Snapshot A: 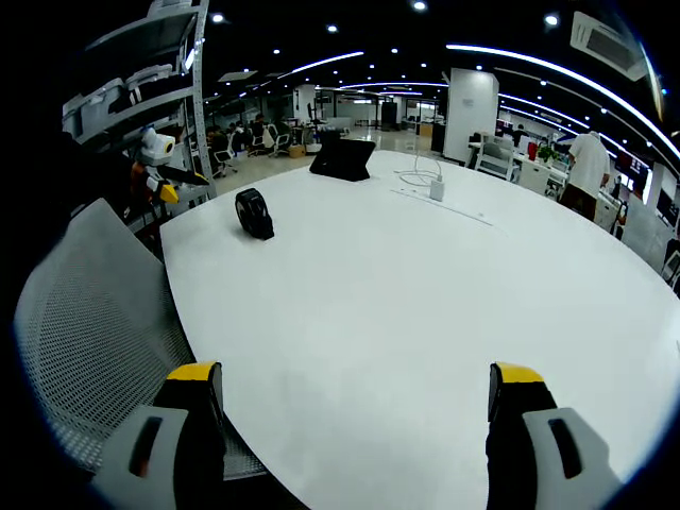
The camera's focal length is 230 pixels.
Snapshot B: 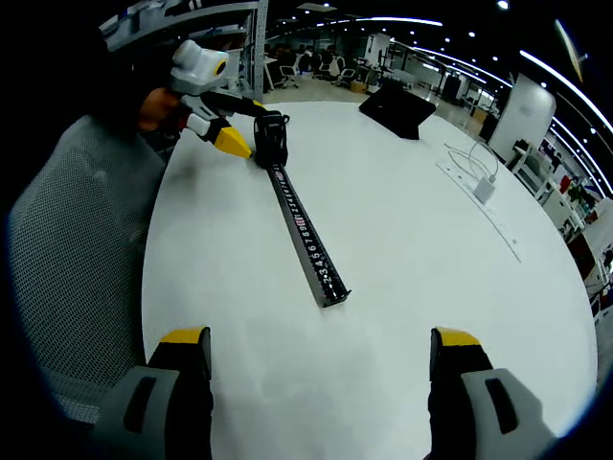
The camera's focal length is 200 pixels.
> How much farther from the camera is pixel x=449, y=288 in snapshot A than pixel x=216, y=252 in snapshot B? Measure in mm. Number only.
87
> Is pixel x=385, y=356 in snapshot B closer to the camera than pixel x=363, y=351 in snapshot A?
yep
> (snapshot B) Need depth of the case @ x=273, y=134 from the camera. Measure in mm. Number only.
275
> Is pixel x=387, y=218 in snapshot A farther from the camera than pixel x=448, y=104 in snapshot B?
nope
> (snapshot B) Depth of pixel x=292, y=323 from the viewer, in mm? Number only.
173
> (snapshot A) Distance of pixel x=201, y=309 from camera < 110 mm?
nope
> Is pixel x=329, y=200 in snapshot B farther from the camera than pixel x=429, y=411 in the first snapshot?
yep
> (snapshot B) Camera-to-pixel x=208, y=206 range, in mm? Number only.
253
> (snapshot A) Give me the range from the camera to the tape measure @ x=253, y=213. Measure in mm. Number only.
385
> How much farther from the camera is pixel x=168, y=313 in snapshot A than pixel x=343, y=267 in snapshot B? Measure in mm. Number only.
64
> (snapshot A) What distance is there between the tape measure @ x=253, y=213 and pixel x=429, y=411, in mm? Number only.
404
